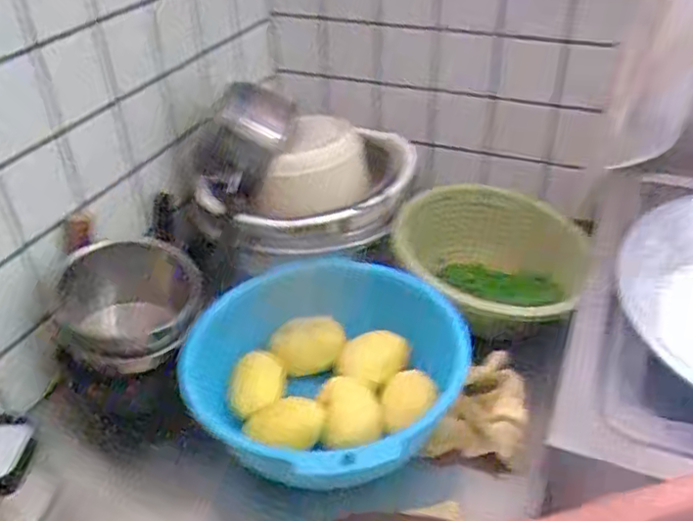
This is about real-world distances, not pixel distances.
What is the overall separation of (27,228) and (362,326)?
16.55 inches

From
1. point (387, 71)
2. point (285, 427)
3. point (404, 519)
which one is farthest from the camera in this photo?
point (387, 71)

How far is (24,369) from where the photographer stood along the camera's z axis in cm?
76.4

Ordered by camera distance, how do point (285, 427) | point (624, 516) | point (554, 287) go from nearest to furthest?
point (624, 516)
point (285, 427)
point (554, 287)

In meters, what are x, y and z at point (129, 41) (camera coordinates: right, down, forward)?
(-0.283, -0.286, 0.854)

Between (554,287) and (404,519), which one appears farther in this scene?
(554,287)

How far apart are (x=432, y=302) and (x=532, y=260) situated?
0.331 m

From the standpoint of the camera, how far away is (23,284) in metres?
0.754

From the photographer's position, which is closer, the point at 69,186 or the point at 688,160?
the point at 69,186

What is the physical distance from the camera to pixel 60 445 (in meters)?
0.774

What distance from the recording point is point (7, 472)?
0.646 metres

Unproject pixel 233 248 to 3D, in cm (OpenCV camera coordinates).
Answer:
(-16.2, -1.8, 93.6)

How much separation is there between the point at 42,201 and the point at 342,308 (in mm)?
389

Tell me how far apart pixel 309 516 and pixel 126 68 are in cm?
62.1

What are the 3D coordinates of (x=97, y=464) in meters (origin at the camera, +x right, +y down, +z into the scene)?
(-0.302, 0.248, 0.794)

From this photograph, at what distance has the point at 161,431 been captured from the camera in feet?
2.638

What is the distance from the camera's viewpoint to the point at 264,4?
110.7 cm

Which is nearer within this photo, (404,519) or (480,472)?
(404,519)

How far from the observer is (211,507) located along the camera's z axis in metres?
0.820

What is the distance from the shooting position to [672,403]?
0.632 m

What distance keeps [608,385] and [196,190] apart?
2.041 feet

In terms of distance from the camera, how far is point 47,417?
772 millimetres

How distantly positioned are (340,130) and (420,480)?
1.756 feet
